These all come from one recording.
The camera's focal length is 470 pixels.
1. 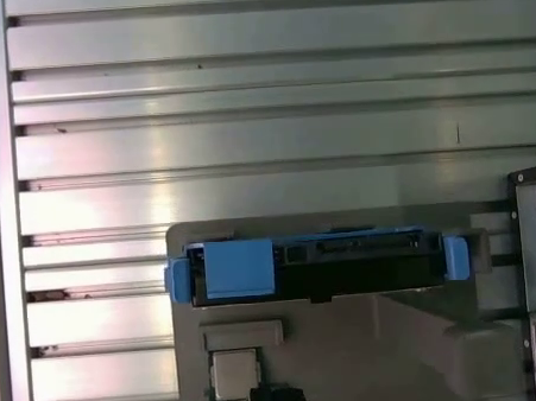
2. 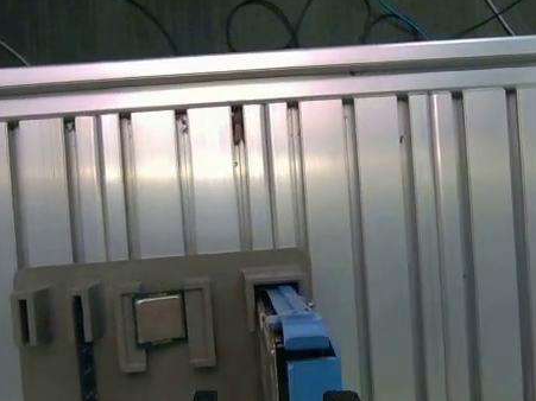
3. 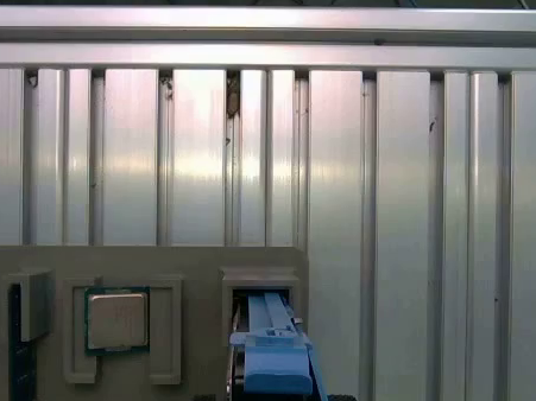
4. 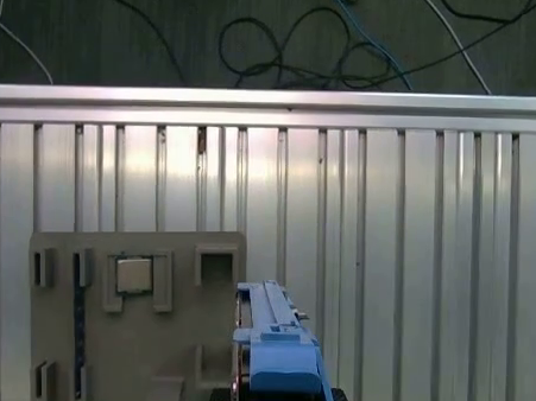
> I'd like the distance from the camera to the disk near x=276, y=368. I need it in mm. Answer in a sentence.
The depth is 116 mm.
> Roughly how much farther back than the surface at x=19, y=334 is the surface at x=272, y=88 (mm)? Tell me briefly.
914 mm more distance.
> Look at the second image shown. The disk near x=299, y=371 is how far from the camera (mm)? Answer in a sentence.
The disk near x=299, y=371 sits about 175 mm away.
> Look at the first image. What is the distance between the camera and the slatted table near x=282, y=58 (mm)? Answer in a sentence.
I'd estimate 353 mm.
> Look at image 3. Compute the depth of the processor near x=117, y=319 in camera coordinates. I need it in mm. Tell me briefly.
Maybe 252 mm.
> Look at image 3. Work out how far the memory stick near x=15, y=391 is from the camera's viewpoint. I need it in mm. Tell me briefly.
236 mm.
